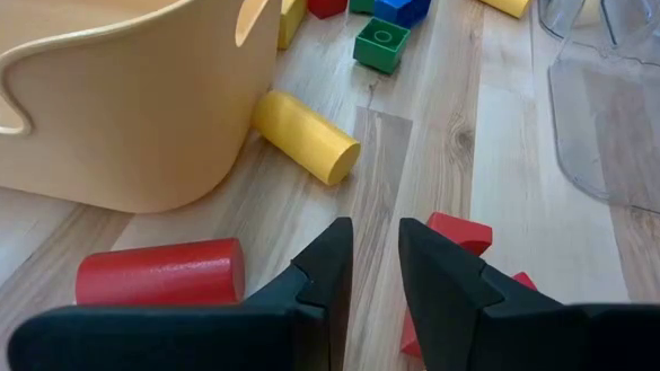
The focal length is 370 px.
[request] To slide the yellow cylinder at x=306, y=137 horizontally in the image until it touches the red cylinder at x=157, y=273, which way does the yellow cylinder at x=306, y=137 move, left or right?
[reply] left
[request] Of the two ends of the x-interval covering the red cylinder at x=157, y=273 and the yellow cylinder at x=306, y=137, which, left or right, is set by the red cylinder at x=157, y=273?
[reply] left
